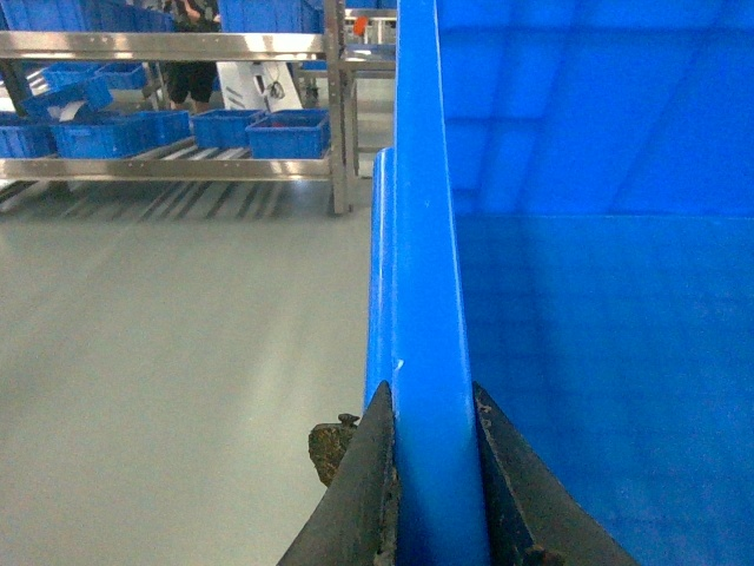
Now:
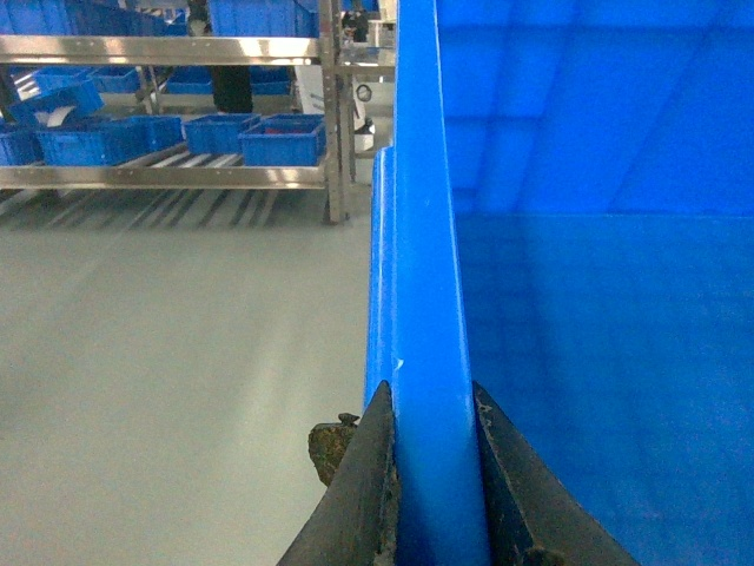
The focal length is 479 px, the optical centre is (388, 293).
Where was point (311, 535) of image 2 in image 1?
on the gripper
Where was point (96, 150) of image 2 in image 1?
[107, 143]
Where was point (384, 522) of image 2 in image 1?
on the gripper
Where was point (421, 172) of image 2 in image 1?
moved
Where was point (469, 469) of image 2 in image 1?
on the gripper
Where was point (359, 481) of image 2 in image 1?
on the gripper
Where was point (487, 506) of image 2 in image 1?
on the gripper
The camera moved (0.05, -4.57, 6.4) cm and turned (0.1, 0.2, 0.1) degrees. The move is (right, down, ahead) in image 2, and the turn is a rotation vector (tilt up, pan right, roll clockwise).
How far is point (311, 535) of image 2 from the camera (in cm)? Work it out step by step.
Same point in image 1: it moves with the camera, so can't triangulate
Depth ≈ 6.5 cm
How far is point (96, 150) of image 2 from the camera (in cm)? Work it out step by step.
Same point in image 1: (107, 143)
Lens distortion: small
Corrected for the turn = (107, 143) rotated by (-0.1, -0.2, -0.1) degrees = (105, 144)
Parallax in x = 105 - 96 = 9 px, too small to triangulate
Depth ≈ 206.6 cm
